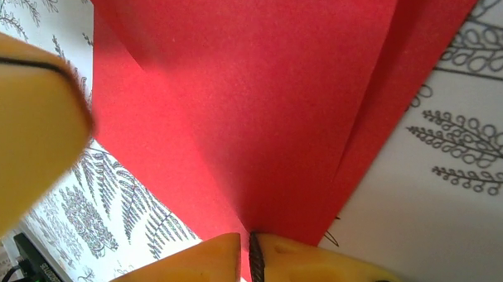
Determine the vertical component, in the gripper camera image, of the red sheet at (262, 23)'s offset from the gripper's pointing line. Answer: up 6.3 centimetres
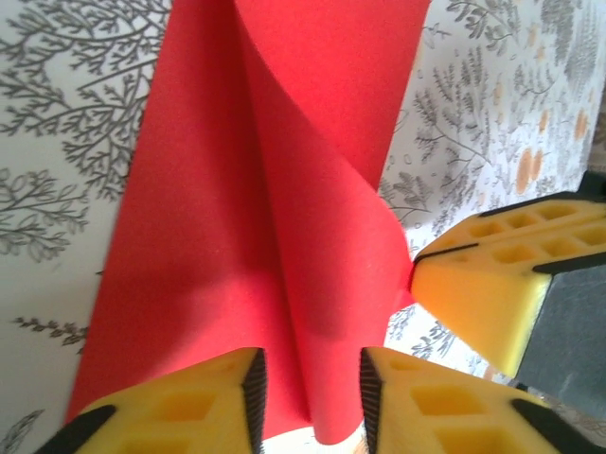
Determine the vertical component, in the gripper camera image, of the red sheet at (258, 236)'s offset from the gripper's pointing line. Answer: up 2.1 centimetres
